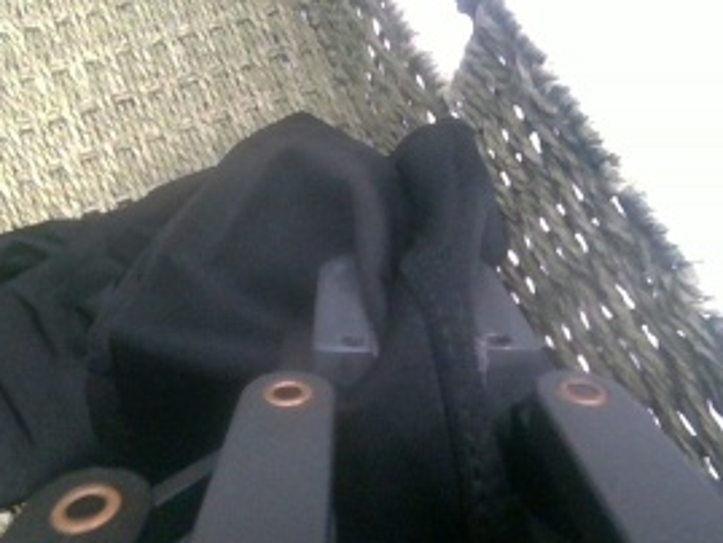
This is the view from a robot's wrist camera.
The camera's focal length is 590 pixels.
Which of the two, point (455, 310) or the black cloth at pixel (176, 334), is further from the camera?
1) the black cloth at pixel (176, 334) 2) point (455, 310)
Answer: 1) the black cloth at pixel (176, 334)
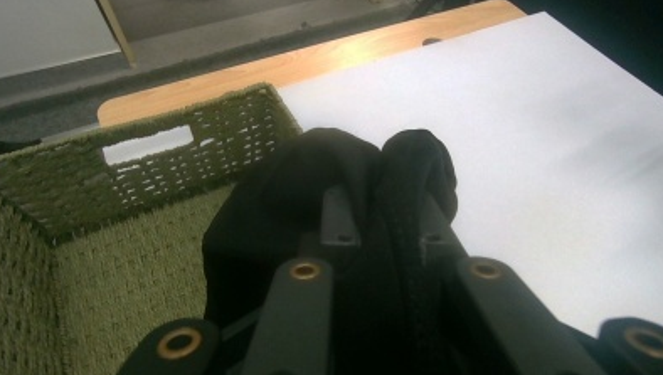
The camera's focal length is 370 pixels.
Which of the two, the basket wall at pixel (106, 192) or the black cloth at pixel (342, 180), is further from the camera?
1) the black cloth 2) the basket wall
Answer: 2) the basket wall
